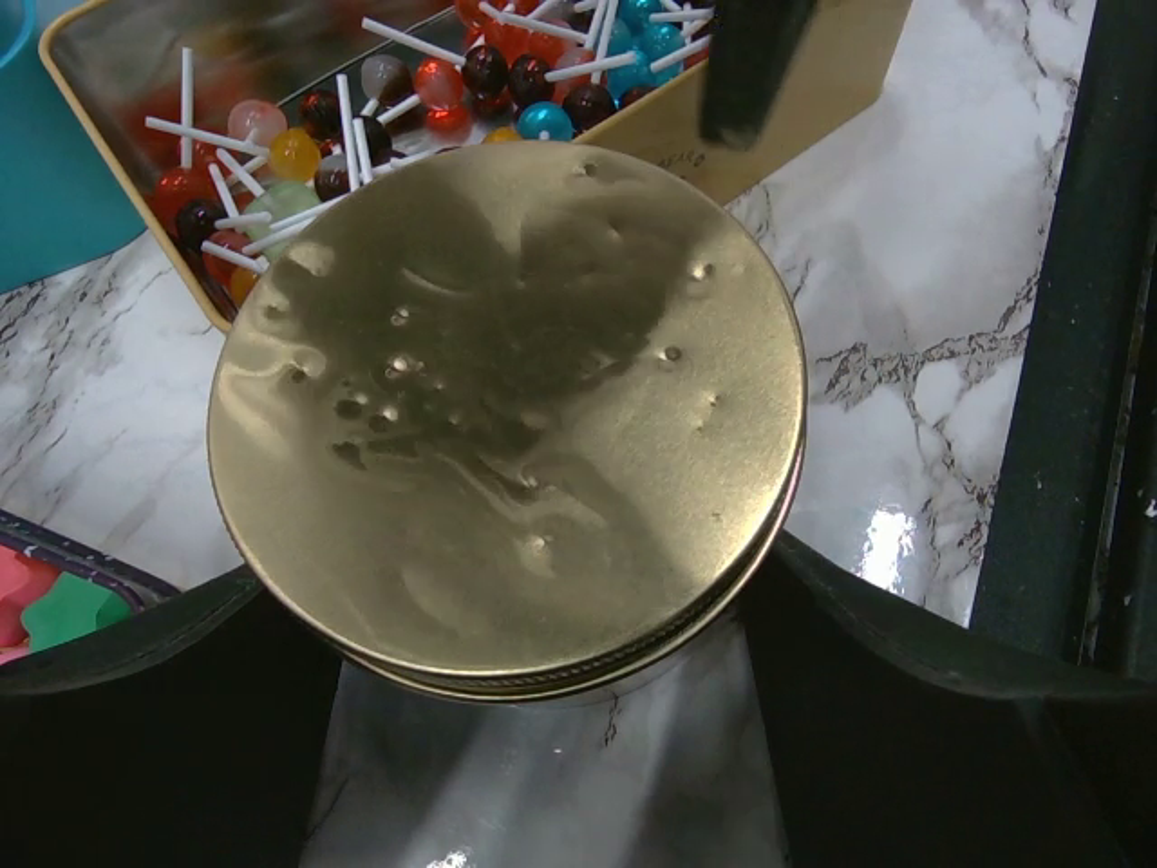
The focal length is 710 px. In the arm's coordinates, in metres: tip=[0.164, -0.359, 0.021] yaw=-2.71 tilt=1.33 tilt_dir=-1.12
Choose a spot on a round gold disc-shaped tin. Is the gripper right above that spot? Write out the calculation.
Round gold disc-shaped tin: pixel (508, 402)
Where the gripper would land: (553, 531)
Gap right in the image ≈ 0.001 m
Gap up in the image ≈ -0.003 m
Image right, in the arm's axes = (cos(yaw), sin(yaw)) = (cos(-2.71), sin(-2.71)) = (-0.908, -0.418)
Image up, in the arm's axes = (-sin(yaw), cos(yaw)) = (0.418, -0.908)
Move = gap right * image right + gap up * image up = 0.001 * (-0.908, -0.418) + (-0.003) * (0.418, -0.908) = (-0.002, 0.002) m
New position = tip + move = (0.164, -0.359) + (-0.002, 0.002) = (0.162, -0.357) m
Distance to move = sqrt((-0.002)^2 + 0.002^2) = 0.003 m
Lined up (within 0.02 m)? 0.003 < 0.02, so yes
